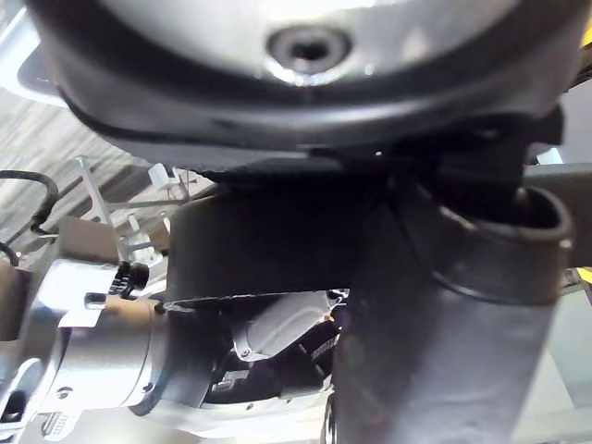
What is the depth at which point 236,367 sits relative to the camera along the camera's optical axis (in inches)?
6.21

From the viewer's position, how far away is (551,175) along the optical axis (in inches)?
3.92

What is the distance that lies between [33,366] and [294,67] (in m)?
0.160

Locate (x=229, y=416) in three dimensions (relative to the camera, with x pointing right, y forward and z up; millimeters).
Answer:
(-49, 168, -109)

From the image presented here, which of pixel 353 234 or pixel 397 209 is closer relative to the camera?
pixel 397 209

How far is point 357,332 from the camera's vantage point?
77 mm

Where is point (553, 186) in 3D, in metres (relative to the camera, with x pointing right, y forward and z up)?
(0.087, 0.098, 0.018)

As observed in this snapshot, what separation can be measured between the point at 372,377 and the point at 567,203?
9.2 cm

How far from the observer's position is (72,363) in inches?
4.91

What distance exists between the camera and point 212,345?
5.86 inches

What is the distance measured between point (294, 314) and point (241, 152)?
0.103 m

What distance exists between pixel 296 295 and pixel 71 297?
103mm

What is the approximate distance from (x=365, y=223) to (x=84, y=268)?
130mm

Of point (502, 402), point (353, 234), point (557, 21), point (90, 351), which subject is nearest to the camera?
point (557, 21)

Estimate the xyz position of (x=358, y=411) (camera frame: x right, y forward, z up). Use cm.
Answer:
(1.5, 8.2, -5.2)

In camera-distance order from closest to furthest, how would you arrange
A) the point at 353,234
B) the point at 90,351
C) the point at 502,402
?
the point at 502,402, the point at 353,234, the point at 90,351

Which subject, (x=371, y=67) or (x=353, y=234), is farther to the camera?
(x=353, y=234)

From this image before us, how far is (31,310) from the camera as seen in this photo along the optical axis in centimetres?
11.7

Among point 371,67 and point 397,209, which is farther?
point 397,209

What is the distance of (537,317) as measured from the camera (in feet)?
0.178

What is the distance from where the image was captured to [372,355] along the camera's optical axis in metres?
0.072

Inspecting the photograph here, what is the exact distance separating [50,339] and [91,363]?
0.79 inches

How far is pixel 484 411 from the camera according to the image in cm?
6.4
